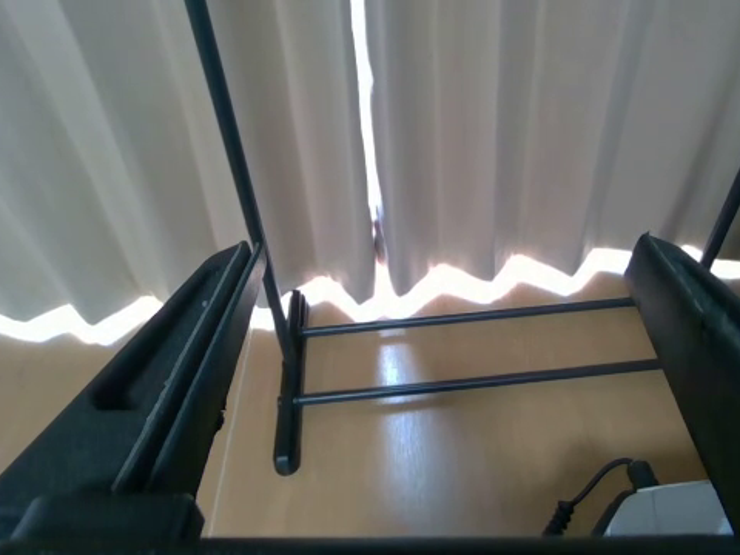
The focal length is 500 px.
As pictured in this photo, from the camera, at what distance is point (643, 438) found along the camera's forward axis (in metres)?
0.811

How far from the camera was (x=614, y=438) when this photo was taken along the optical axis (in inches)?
32.19

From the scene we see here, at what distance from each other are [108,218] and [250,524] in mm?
614

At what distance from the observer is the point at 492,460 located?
0.819 metres

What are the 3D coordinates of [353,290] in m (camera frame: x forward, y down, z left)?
(1.064, 0.028, 0.032)

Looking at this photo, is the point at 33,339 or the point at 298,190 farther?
the point at 33,339

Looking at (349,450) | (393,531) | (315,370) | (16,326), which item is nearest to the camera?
(393,531)

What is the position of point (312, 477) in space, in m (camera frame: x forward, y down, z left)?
(0.834, 0.328, 0.094)

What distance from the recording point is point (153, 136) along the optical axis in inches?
33.55

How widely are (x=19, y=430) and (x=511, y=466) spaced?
0.885 m

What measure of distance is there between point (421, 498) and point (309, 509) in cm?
17.8

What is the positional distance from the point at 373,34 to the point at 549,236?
53.0cm

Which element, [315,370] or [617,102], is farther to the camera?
[315,370]

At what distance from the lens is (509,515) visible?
75.3cm

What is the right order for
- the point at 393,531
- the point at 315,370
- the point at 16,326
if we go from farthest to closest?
the point at 16,326, the point at 315,370, the point at 393,531

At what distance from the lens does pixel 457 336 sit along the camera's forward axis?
101.1 cm

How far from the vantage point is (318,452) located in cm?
86.4

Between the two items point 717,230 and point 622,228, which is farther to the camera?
point 622,228

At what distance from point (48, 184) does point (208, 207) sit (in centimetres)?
26.3

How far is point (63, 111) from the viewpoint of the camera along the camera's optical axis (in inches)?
33.01

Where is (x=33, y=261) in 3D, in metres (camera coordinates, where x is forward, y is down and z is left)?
(1.017, -0.031, 0.648)

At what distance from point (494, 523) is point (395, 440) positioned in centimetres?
20.7

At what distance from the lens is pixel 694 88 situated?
2.649 feet
